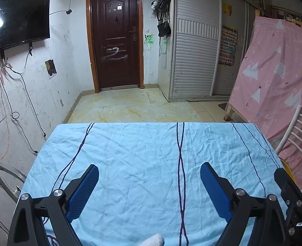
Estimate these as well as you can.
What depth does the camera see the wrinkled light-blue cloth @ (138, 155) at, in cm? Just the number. 23.7
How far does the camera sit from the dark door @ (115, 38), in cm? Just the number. 182.6
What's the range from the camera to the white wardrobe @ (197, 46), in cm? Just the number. 152.3
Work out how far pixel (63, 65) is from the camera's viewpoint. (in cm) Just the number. 144.9
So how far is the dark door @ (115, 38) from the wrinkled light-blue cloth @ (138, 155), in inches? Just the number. 87.9
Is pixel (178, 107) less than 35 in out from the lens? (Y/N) N
